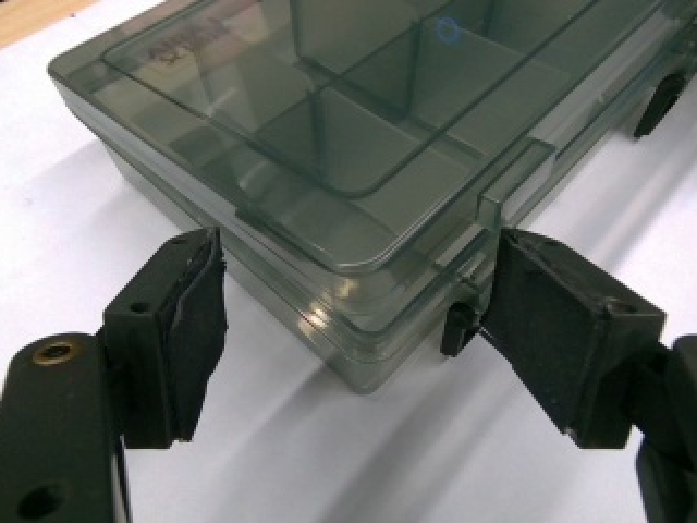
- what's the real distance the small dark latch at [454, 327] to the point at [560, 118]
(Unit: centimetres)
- 5.6 cm.
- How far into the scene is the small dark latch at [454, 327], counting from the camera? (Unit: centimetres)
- 10.8 cm.
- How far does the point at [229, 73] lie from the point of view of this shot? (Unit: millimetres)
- 145 mm.
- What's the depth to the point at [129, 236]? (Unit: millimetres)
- 161 mm.
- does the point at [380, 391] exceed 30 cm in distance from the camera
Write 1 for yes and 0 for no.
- 0
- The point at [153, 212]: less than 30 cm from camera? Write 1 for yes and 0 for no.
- 1
